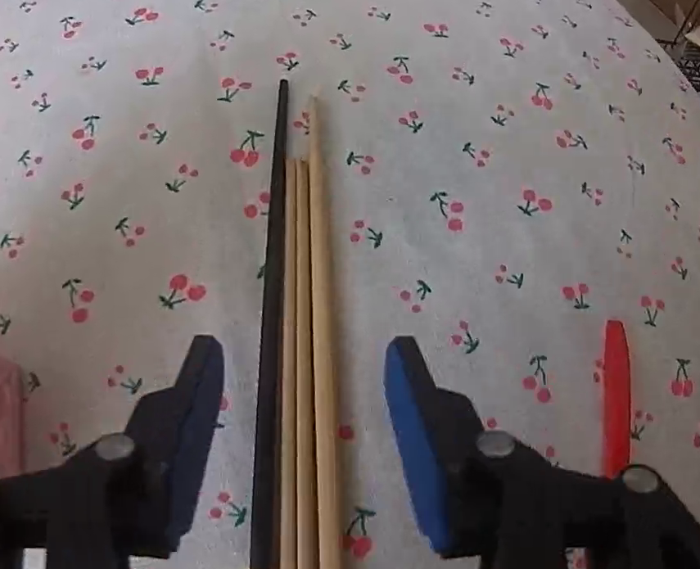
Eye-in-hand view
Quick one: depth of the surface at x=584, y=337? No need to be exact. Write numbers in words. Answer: Nineteen centimetres
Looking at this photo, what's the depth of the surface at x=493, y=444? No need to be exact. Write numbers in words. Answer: Eight centimetres
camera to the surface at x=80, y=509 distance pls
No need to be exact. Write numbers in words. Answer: Six centimetres
